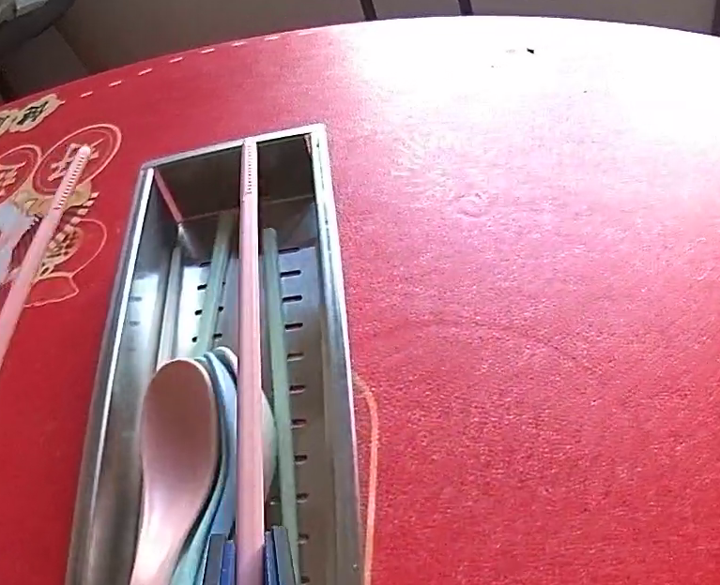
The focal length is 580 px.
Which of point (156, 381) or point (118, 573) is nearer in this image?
point (118, 573)

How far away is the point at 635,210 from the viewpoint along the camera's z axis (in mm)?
283

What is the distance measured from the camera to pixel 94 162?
371mm

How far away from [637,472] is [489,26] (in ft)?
1.179

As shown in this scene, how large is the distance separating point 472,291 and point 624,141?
160 millimetres

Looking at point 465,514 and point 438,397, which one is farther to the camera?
point 438,397

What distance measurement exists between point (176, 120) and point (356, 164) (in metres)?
0.147

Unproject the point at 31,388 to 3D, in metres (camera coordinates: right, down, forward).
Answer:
(-0.162, 0.043, 0.252)

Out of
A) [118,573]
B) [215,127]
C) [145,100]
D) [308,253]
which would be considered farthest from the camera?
[145,100]

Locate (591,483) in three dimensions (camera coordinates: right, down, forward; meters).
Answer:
(0.089, 0.065, 0.196)

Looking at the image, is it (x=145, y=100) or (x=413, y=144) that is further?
(x=145, y=100)

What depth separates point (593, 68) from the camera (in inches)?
14.83

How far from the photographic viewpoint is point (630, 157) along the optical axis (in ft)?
1.022

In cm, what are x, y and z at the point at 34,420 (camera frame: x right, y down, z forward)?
(-15.3, 5.7, 23.9)

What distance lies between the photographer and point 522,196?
0.968 feet

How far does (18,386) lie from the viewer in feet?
0.833

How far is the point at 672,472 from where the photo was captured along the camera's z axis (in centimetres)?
19.5

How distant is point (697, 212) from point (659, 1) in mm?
1069

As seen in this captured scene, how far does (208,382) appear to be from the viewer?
19.8cm

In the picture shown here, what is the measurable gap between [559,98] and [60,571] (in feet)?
1.261

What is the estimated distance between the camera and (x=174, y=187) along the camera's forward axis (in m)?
0.293

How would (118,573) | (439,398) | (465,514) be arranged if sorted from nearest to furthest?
(118,573)
(465,514)
(439,398)

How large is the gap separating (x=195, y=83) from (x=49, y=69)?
0.894 meters
